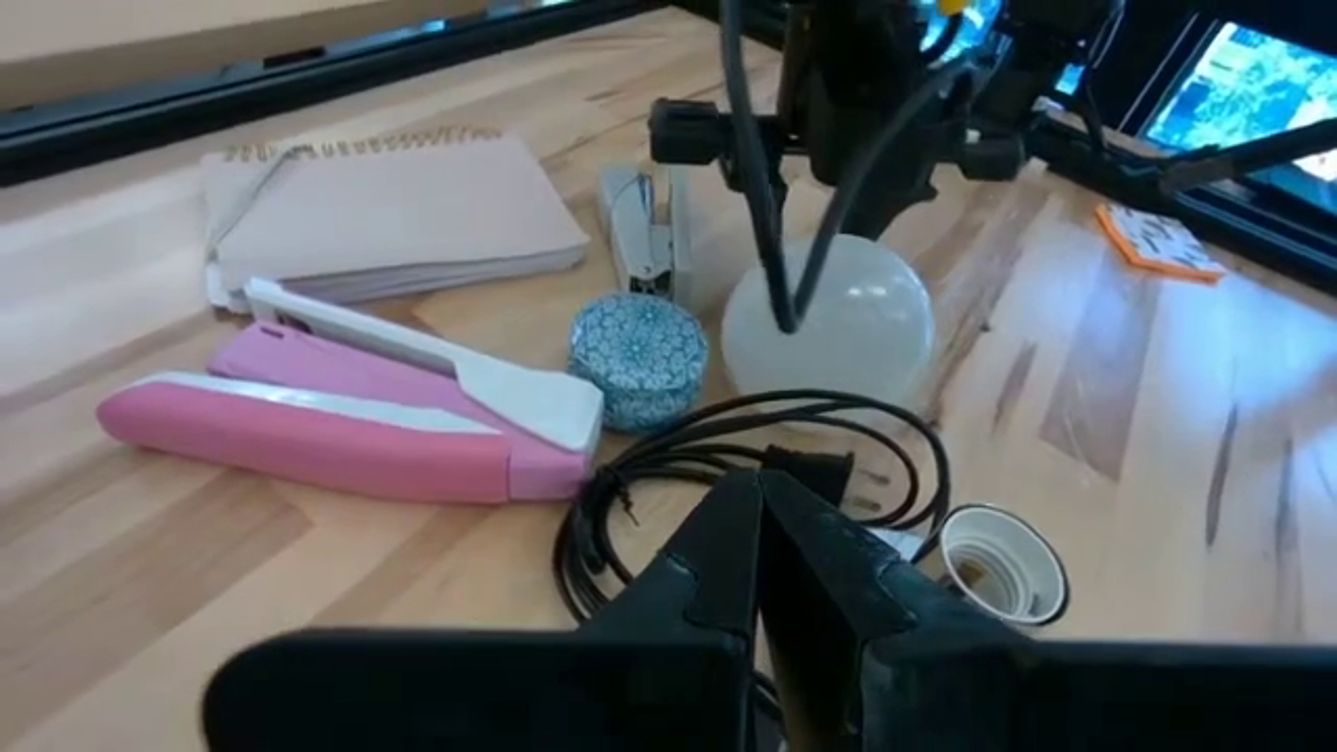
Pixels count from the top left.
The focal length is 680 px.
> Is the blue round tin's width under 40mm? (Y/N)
N
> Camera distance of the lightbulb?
302mm
